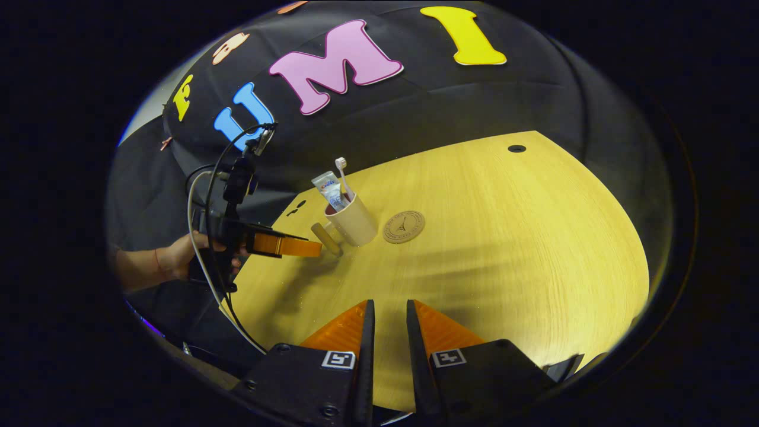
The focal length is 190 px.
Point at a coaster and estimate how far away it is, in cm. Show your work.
Pixel: (404, 226)
Endpoints: (383, 235), (424, 218)
Apparent size = √((424 - 383)² + (235 - 218)²) = 44 px
True size ≈ 9.0 cm
Depth = focal length · true size / apparent size = 190 · 9.0 / 44 = 38.9 cm
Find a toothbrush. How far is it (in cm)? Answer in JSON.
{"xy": [341, 162], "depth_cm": 32.3}
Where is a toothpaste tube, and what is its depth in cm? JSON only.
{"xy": [325, 181], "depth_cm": 35.7}
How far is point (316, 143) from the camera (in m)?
0.63
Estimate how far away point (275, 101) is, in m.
0.46
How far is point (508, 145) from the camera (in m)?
0.43
